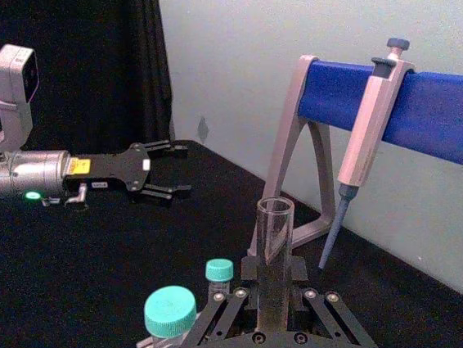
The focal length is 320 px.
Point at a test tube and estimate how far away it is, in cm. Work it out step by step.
Pixel: (270, 305)
Edges: (258, 264), (289, 264)
Size in the image = 289 - 258 = 31 px
Real size ~ 1.4 cm
Distance = focal length * real size / size in the image = 320 * 1.4 / 31 = 14.5 cm
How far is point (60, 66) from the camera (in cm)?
85.1
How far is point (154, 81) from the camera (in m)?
0.972
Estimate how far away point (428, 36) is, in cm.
37.1
